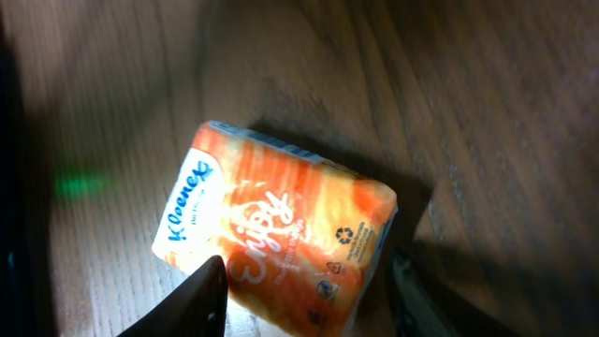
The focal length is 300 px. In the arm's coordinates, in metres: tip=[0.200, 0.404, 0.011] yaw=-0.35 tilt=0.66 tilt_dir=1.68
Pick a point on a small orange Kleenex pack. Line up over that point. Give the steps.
Small orange Kleenex pack: at (271, 209)
Spot straight below the gripper: (296, 278)
Gap right in the image ≈ -0.006 m
Gap up in the image ≈ 0.021 m
Image right, in the arm's axes = (cos(yaw), sin(yaw)) = (cos(-0.35), sin(-0.35)) = (0.939, -0.343)
Image up, in the arm's axes = (-sin(yaw), cos(yaw)) = (0.343, 0.939)
Move = gap right × image right + gap up × image up = -0.006 × (0.939, -0.343) + 0.021 × (0.343, 0.939) = (0.002, 0.022) m
Target = tip + move = (0.200, 0.404) + (0.002, 0.022) = (0.202, 0.426) m
Length of the move = √(0.002² + 0.022²) = 0.022 m
Already lined up (within 0.02 m)? 0.022 ≥ 0.02, so no
